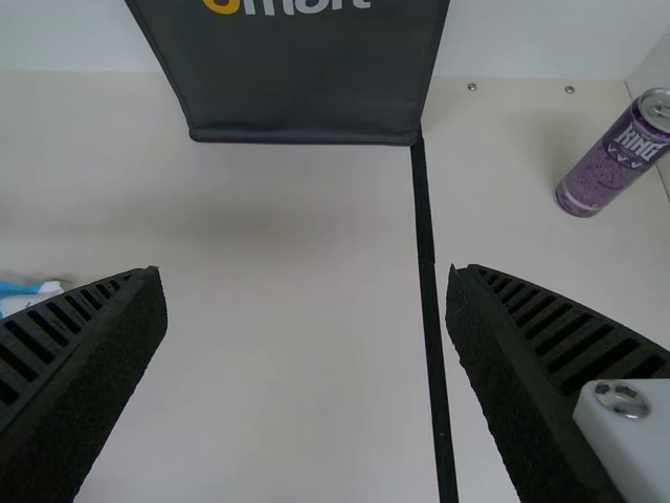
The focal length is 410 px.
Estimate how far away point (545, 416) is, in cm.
6.5
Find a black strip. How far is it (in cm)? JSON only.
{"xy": [445, 439], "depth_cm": 39.6}
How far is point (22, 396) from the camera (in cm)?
6.6
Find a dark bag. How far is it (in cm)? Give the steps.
Position in the image: (262, 70)
Edges: (165, 72), (431, 72)
Span in the image = 431 − 165 = 266 px
True span ≈ 29.0 cm
Depth = focal length × true span ÷ span in the image = 410 × 29.0 ÷ 266 = 44.7 cm
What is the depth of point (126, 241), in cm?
47.9
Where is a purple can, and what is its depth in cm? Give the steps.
Position in the image: (635, 141)
Edges: (603, 136), (642, 174)
Span in the image = √((642 − 603)² + (174 − 136)²) = 54 px
True span ≈ 5.4 cm
Depth = focal length × true span ÷ span in the image = 410 × 5.4 ÷ 54 = 41.0 cm
